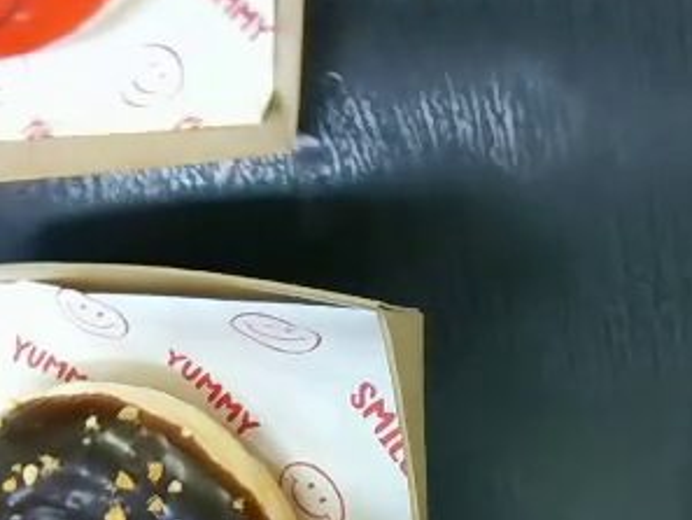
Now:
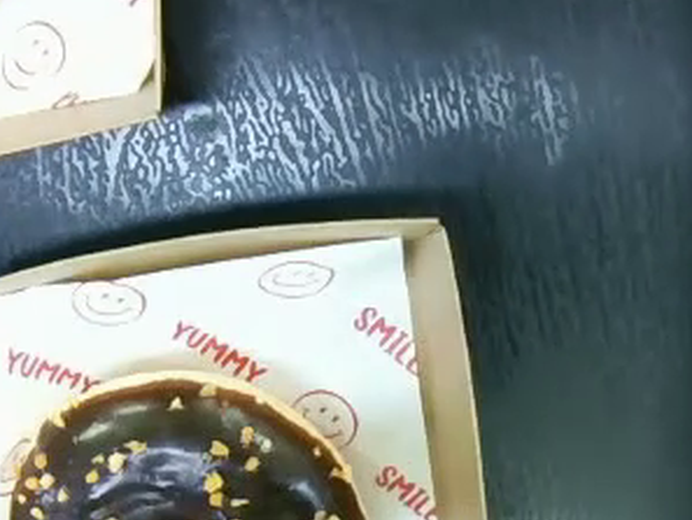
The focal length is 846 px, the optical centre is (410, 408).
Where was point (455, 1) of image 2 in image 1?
[547, 61]
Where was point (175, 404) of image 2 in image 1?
moved
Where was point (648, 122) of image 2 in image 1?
out of view
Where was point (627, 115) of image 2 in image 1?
[690, 174]
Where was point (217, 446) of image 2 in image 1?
moved
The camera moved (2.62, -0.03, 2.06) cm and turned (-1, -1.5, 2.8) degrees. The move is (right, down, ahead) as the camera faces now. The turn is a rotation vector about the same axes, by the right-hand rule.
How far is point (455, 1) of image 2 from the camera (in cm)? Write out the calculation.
In image 1: (547, 61)
Lens distortion: too large to triangulate
Depth ≈ 18.4 cm
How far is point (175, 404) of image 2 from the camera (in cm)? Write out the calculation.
In image 1: it moved, so can't triangulate
Depth ≈ 18.2 cm
